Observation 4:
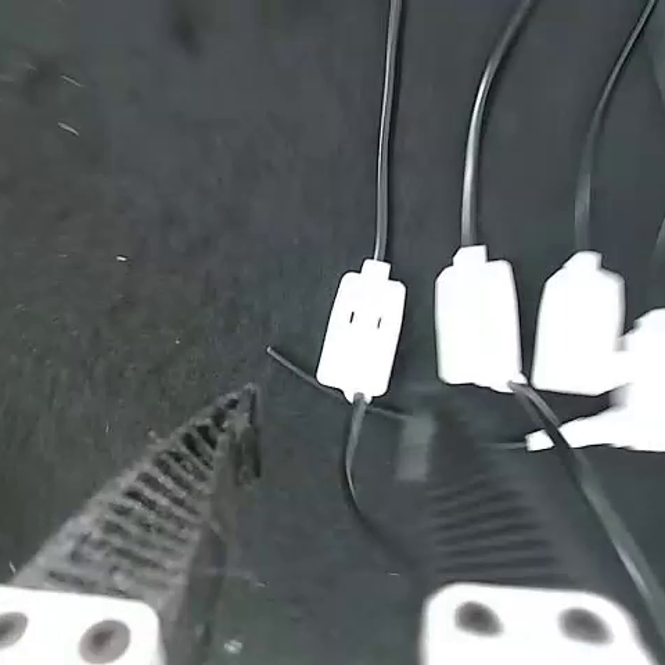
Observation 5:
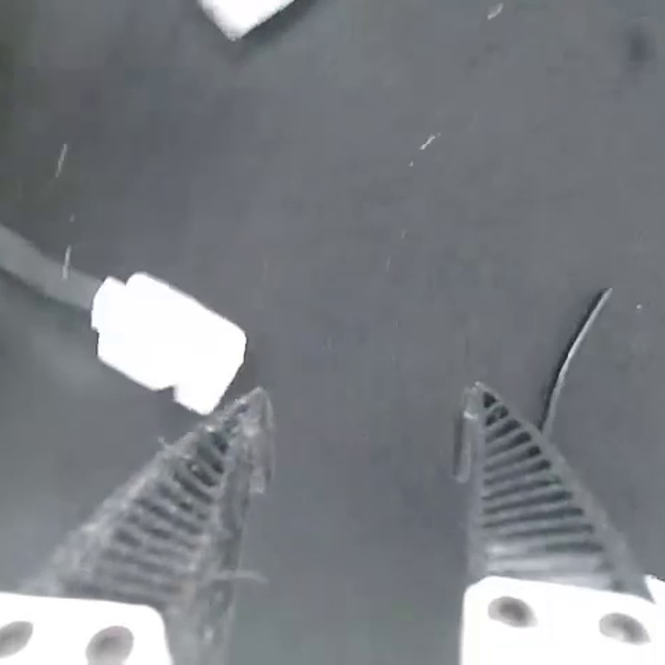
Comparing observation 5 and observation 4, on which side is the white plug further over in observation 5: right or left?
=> Left.
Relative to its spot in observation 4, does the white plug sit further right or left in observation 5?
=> Left.
